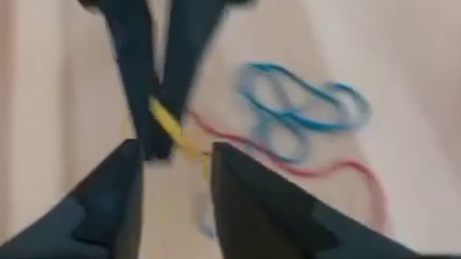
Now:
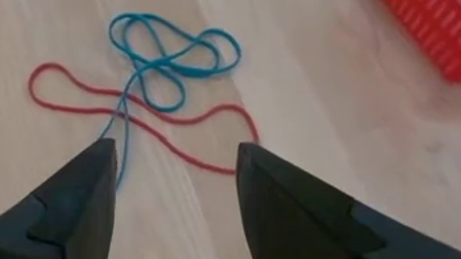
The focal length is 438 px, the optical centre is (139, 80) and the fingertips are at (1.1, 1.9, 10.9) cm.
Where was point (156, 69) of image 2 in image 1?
[281, 120]
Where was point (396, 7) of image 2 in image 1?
out of view
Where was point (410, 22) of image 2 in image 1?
out of view
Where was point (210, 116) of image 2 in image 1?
[332, 171]
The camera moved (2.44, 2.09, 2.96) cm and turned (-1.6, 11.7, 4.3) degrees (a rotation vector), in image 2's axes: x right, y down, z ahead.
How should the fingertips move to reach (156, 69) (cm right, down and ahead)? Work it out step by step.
In image 1: (281, 120)
Lens distortion: small
With the camera's turn undone = (281, 120) rotated by (1.6, -11.7, -4.3) degrees = (189, 99)
Shift in x = 189 − 156 = 33 px
Pixels from centre = 189 − 139 = 50 px
Depth = (focal length × move right − pixels from centre × move ahead) / shift = (438 × 2.44 − 50 × 2.96) / 33 = (1068.72 − 148) / 33 = 920.72 / 33 = 27.9 cm
Right of the camera = (x − centre x) × depth / focal length = (156 − 139) × 27.9 / 438 = 1.1 cm
Down from the camera = (y − centre y) × depth / focal length = (69 − 80) × 27.9 / 438 = -0.7 cm
From the fingertips = (right, down, depth) − fingertips = (1.1, -0.7, 27.9) − (1.1, 1.9, 10.9) = (0.0, -2.6, 17.0) cm
Between the fingers? no
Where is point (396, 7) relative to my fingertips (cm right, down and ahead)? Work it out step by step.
In image 1: out of view, so can't triangulate
Estimated depth ≈ 29.9 cm
Right of the camera ≈ 17.8 cm
Down from the camera ≈ -5.1 cm
From the fingertips = (right, down, depth) − fingertips = (17.8, -5.1, 29.9) − (1.1, 1.9, 10.9) = (16.7, -7.0, 19.0) cm
Between the fingers? no
